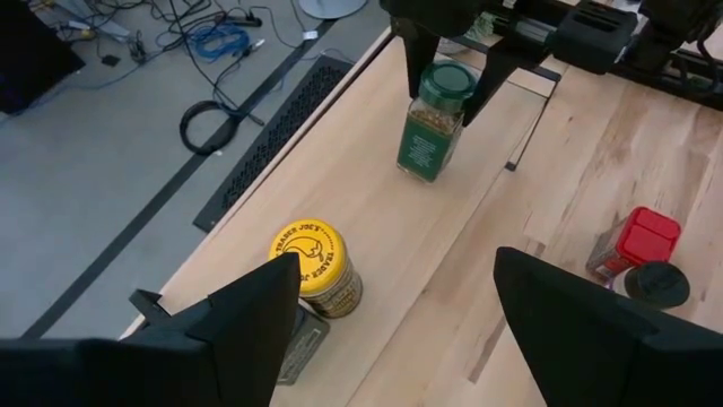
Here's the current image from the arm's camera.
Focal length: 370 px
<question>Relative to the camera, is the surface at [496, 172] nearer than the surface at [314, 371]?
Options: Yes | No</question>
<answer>No</answer>
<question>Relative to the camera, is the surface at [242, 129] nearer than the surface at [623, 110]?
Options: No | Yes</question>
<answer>No</answer>
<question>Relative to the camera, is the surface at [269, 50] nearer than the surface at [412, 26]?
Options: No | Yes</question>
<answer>No</answer>
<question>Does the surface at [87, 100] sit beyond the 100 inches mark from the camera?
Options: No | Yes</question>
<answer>No</answer>
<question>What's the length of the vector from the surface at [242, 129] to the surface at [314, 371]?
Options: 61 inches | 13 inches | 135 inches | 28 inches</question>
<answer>61 inches</answer>
